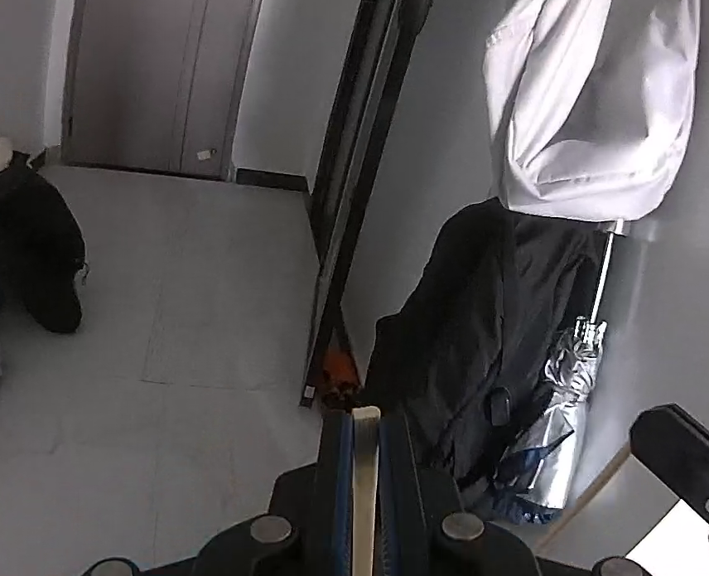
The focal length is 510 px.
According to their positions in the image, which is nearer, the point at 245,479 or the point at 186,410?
the point at 245,479

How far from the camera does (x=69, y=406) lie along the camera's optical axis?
39.73 inches

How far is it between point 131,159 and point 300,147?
0.827 meters

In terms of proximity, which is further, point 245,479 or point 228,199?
point 228,199

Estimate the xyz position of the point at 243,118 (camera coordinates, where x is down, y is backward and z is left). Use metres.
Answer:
(-0.792, -2.252, 0.518)

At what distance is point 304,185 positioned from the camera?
242.9cm

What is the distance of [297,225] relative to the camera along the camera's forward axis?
84.08 inches

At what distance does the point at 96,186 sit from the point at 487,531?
2316mm

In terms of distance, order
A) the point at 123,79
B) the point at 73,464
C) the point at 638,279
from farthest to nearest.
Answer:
the point at 123,79 → the point at 73,464 → the point at 638,279

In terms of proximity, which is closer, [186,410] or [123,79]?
[186,410]

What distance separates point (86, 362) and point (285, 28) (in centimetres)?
165.3

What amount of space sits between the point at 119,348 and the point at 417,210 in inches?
32.77

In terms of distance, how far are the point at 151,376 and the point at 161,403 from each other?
9.4 cm

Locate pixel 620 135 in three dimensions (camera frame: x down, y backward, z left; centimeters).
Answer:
(-12.6, -36.3, -21.6)

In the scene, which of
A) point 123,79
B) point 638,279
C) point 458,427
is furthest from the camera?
point 123,79

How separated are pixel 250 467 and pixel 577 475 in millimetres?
725

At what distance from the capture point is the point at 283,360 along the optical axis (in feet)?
4.456

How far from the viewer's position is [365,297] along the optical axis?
1.238m

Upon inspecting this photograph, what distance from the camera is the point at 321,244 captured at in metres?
1.963

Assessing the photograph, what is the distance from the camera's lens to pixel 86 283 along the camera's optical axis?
1.421 meters

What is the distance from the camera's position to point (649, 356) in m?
0.420

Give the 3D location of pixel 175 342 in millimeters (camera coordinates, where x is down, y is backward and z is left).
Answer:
(144, -1304, 479)

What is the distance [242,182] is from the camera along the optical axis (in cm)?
240.7
